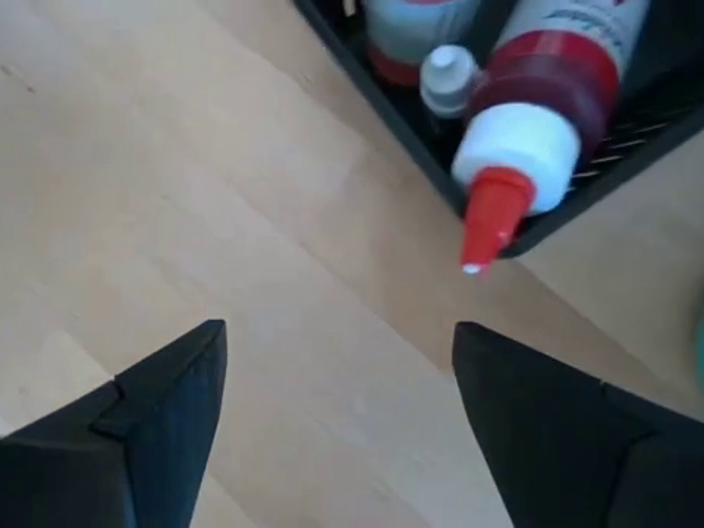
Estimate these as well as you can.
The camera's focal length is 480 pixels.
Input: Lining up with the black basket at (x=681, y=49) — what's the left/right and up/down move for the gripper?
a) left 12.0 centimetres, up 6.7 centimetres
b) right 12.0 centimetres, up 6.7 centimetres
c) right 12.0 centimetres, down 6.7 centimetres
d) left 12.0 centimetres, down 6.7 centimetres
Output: b)
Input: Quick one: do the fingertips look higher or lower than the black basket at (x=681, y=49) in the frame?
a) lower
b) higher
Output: a)
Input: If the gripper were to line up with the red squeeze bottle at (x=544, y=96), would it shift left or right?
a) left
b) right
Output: b)
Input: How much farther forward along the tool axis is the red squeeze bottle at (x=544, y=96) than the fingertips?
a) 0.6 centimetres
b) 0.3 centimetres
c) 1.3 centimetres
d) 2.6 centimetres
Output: d)
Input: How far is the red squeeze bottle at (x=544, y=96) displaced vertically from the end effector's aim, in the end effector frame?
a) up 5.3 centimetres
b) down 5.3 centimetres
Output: a)
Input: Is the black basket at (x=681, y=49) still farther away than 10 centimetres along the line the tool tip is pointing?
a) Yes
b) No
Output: b)
